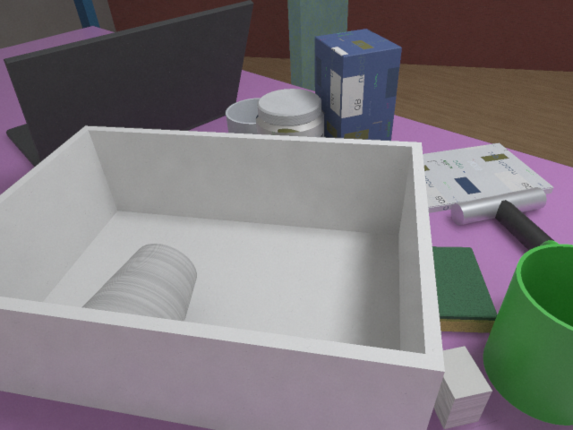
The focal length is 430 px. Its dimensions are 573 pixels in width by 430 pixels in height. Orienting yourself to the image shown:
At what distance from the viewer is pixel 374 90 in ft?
1.52

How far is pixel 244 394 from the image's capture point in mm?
291

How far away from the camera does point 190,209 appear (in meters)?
0.54

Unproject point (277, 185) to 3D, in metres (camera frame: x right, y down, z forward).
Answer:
(-0.011, -0.033, 0.489)

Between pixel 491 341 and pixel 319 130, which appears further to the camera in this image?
pixel 319 130

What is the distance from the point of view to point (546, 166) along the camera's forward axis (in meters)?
0.60

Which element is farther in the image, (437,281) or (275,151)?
(275,151)

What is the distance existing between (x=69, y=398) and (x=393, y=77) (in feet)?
1.42

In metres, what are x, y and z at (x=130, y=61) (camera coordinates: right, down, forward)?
(-0.203, -0.200, 0.558)

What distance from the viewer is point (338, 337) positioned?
0.39 meters

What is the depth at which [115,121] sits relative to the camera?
61.8cm

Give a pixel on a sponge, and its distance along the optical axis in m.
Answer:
(462, 291), 0.400 m

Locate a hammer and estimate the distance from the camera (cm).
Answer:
(507, 213), 49.1 cm

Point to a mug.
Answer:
[536,338]

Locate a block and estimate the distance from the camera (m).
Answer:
[461,390], 0.304 m

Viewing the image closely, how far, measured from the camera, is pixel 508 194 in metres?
0.51

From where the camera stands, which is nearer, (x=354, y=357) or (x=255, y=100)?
(x=354, y=357)

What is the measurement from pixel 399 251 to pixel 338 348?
0.795 ft

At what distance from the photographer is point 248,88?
2.917 ft

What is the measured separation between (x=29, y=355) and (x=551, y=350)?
1.214 ft
